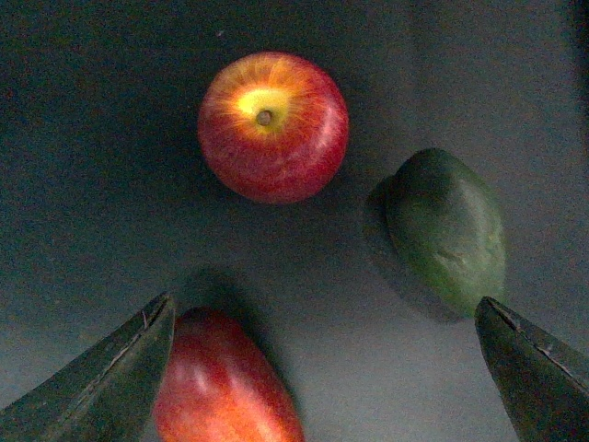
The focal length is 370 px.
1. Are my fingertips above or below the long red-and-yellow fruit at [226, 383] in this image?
above
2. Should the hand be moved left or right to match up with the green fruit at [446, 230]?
right
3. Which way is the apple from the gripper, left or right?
left
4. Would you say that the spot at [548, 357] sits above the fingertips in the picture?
no
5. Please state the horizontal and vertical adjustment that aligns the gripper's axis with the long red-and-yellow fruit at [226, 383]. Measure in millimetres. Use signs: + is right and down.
(-41, 85)
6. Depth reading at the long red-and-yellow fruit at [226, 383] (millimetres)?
177
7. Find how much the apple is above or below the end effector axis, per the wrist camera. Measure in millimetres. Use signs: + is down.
-24
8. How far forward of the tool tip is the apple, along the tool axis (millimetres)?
98
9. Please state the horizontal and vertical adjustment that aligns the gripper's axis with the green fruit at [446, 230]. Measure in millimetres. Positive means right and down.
(69, 26)
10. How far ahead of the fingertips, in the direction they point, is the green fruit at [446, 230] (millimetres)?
85
